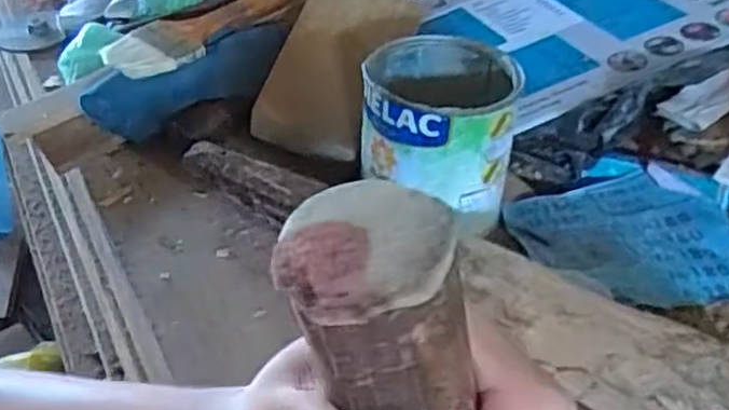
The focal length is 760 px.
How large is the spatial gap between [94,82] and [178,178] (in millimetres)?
126

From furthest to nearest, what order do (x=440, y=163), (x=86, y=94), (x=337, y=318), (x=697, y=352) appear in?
(x=86, y=94)
(x=440, y=163)
(x=697, y=352)
(x=337, y=318)

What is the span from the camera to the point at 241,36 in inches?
25.30

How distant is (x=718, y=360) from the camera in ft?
1.387

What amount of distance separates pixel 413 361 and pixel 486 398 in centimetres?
3.2

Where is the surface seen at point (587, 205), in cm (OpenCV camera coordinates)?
(15.3, -0.2, 58.8)

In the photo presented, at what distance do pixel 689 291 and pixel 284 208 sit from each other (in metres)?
0.255

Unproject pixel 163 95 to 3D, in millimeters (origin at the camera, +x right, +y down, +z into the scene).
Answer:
(-165, -89, 602)

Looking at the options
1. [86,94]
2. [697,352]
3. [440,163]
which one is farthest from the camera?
[86,94]

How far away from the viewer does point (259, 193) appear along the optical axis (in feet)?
1.701

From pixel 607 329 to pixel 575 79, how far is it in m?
0.253

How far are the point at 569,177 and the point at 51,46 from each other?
525mm

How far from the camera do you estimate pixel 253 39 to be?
0.635m

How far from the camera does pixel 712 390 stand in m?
0.409

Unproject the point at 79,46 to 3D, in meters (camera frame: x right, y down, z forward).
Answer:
(-0.268, -0.148, 0.671)

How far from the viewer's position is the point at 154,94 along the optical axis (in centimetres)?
60.1

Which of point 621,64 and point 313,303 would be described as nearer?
point 313,303

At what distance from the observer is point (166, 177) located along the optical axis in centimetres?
58.2

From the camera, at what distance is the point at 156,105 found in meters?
0.600

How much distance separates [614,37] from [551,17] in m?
0.054

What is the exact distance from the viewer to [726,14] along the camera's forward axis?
670 mm

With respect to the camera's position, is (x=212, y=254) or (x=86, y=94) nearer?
(x=212, y=254)

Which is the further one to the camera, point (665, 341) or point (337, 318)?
point (665, 341)
